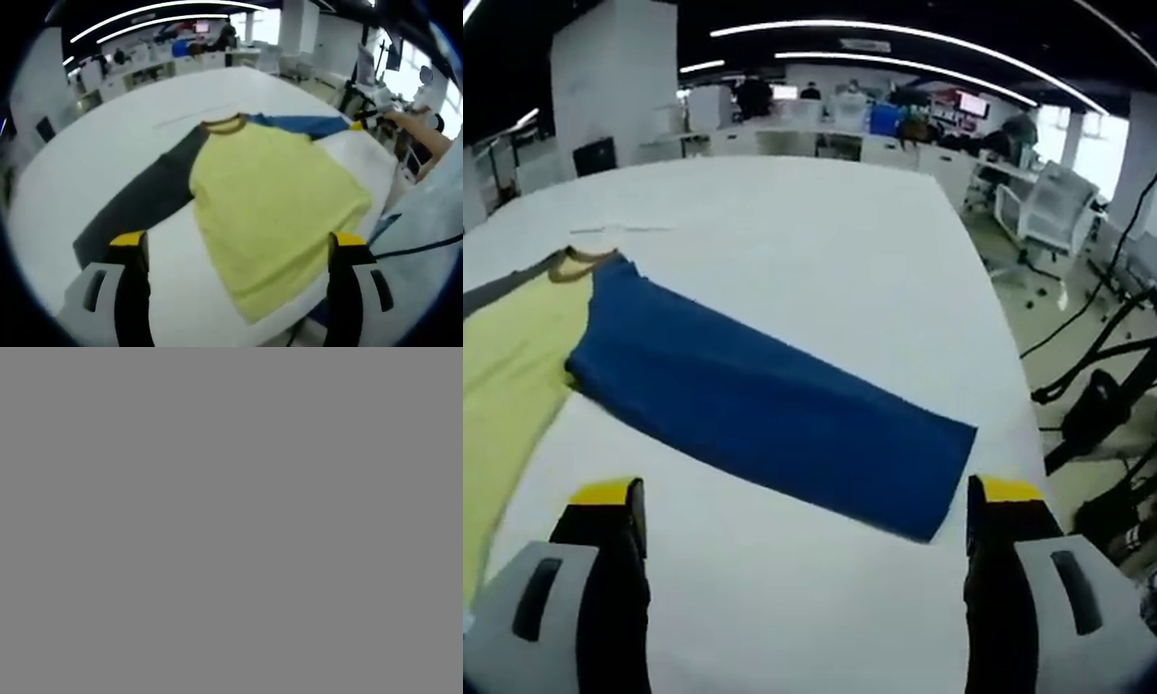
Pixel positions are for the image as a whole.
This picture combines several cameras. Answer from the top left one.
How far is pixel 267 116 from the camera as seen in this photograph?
0.470 metres

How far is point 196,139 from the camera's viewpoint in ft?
1.200

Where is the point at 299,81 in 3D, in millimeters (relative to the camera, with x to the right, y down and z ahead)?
(1457, -2057, 2989)

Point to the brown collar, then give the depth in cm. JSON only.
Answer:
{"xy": [224, 125], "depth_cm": 41.3}

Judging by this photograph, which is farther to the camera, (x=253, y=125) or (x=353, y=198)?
(x=253, y=125)

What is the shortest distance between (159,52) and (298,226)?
8.294 ft

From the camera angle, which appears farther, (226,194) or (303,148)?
(303,148)

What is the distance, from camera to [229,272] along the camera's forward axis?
7.27 inches

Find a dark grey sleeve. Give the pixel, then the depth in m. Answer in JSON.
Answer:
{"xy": [145, 200], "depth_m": 0.254}

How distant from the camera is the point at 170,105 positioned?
1.691 ft

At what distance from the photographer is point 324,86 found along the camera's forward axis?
140.20 inches

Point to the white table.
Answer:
(87,159)

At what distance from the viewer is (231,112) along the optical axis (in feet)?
1.564

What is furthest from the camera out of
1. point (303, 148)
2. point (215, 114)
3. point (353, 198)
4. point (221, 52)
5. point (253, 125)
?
point (221, 52)

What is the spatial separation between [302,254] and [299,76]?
11.996 ft

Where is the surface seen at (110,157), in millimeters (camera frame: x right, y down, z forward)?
(-360, -35, 328)

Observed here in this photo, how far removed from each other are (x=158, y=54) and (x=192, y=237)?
2.457 m

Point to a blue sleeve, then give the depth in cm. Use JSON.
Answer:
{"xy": [303, 125], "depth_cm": 44.3}

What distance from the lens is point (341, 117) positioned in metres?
0.521

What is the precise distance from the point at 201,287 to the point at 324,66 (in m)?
5.137

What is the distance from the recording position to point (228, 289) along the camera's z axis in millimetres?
168
